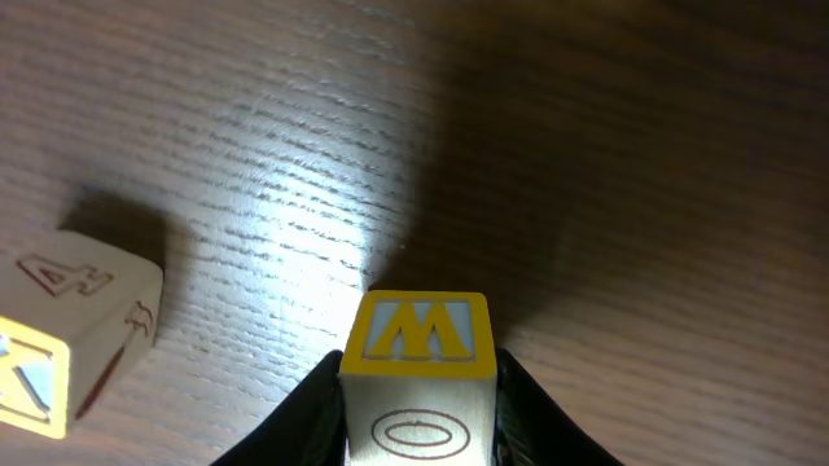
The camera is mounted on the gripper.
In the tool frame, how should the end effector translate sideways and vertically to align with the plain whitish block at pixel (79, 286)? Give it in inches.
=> left by 2.9 in / up by 0.8 in
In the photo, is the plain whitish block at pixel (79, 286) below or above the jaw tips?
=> above
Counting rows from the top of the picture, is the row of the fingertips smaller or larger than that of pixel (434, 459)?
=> smaller
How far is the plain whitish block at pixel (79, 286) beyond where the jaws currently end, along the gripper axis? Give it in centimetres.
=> about 0.7 cm
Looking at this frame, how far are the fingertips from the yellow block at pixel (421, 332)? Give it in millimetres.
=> about 18 mm
